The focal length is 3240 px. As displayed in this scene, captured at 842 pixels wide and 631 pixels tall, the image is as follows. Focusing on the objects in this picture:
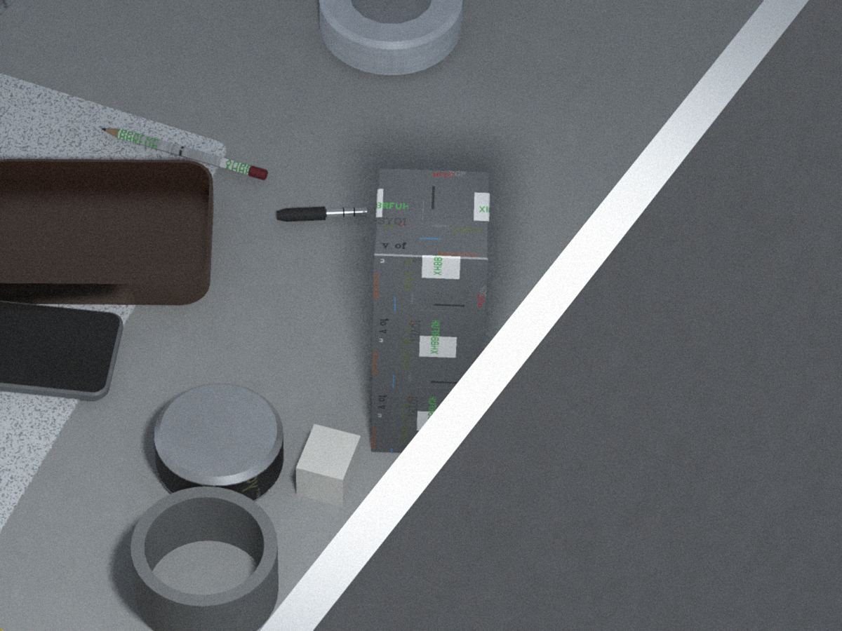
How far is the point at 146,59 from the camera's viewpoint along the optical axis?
7.850 feet

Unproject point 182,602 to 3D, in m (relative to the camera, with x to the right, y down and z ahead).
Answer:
(-0.149, 0.180, 2.027)

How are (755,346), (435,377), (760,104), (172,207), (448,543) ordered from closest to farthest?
(448,543), (760,104), (755,346), (435,377), (172,207)

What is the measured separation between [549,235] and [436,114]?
14.0cm

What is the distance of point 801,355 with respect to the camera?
2.082 meters

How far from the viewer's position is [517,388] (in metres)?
1.581

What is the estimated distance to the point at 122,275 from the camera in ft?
7.390

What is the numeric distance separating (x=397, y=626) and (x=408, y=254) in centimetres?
47.1

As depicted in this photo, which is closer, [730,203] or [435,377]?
[730,203]

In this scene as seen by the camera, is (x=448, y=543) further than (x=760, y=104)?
No

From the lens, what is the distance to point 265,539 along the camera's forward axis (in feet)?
6.757

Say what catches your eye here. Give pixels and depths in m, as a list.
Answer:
- can (219,440): 2.125 m

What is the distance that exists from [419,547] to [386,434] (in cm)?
59.6

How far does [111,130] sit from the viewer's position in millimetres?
2336

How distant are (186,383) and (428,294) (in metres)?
0.239

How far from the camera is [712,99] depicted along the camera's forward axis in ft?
5.532

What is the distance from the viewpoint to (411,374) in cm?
210.0

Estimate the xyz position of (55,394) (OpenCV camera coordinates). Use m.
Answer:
(-0.246, 0.053, 2.183)
